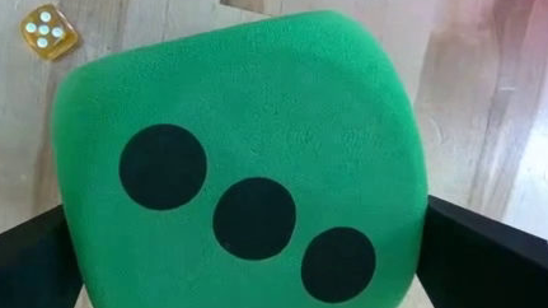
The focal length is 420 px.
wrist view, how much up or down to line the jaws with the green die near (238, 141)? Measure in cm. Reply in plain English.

Target offset 2.7 cm up.

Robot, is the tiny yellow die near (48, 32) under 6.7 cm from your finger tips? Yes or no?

No

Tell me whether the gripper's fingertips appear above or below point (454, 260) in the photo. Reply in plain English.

In the photo, the gripper's fingertips are above point (454, 260).

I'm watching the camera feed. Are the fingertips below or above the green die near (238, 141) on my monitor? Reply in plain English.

In the picture, the fingertips are below the green die near (238, 141).

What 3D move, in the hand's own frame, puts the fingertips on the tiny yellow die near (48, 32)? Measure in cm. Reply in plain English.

Using the gripper's own axes, the move from the fingertips to the tiny yellow die near (48, 32) is 6.8 cm to the left, 4.2 cm up and 5.0 cm forward.

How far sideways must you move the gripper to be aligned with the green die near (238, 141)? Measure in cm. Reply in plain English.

Roughly 0.7 cm to the left for the green die near (238, 141).

